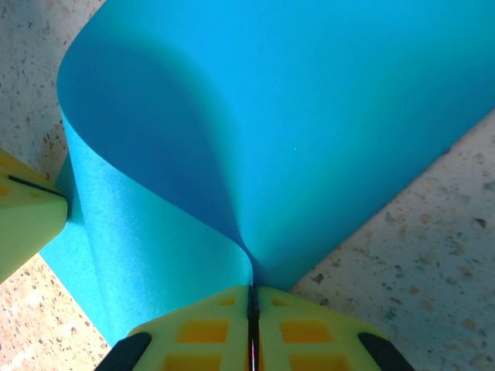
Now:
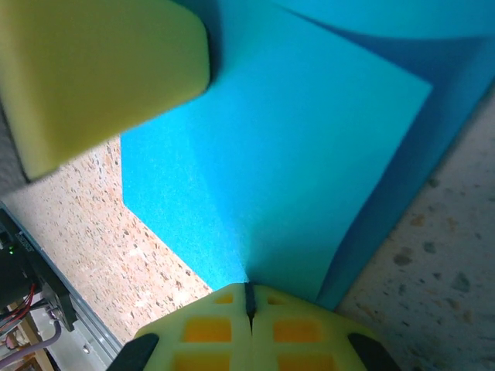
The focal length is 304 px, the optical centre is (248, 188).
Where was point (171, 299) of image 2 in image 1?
[59, 340]
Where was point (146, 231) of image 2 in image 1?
[54, 280]
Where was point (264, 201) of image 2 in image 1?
[169, 295]
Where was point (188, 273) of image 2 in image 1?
[87, 324]
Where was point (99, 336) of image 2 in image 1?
out of view
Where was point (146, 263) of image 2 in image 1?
[41, 304]
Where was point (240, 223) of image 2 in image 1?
[147, 302]
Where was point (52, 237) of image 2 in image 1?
out of view
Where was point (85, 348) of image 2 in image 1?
out of view
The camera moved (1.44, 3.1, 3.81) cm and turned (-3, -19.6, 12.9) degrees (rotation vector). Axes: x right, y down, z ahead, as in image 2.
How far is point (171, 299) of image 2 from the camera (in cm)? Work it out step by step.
Same point in image 1: (59, 340)
Lens distortion: small
With the camera's turn undone = (59, 340) rotated by (3, 19.6, -12.9) degrees = (214, 327)
Parallax in x = 214 − 171 = 43 px
Pixels from centre = 214 − 248 = -34 px
Depth = (focal length × move right − pixels from centre × move ahead) ÷ parallax = (304 × 1.44 − (-34) × 3.81) ÷ 43 = (437.76 − (-129.54)) ÷ 43 = 567.3 ÷ 43 = 13.2 cm
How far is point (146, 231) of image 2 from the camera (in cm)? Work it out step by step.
Same point in image 1: (54, 280)
Lens distortion: small
With the camera's turn undone = (54, 280) rotated by (3, 19.6, -12.9) degrees = (198, 277)
Parallax in x = 198 − 146 = 52 px
Pixels from centre = 198 − 248 = -50 px
Depth = (focal length × move right − pixels from centre × move ahead) ÷ parallax = (304 × 1.44 − (-50) × 3.81) ÷ 52 = (437.76 − (-190.5)) ÷ 52 = 628.26 ÷ 52 = 12.1 cm
